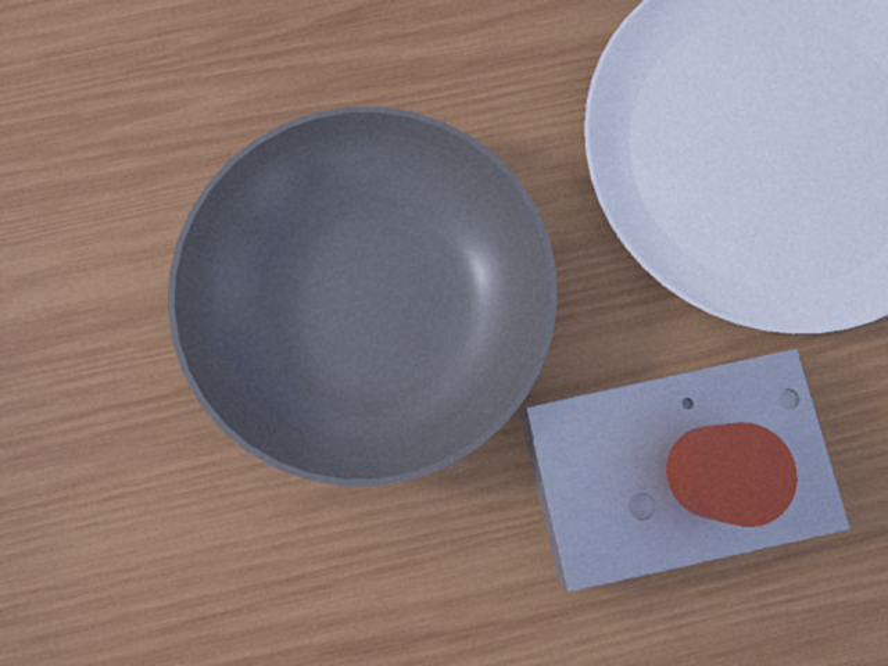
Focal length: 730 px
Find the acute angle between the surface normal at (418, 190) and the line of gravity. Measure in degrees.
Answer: 36
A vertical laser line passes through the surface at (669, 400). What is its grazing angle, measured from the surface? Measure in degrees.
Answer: 90
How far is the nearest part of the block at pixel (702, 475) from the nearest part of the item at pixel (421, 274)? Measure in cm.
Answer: 0.9
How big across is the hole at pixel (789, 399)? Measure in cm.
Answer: 0.9
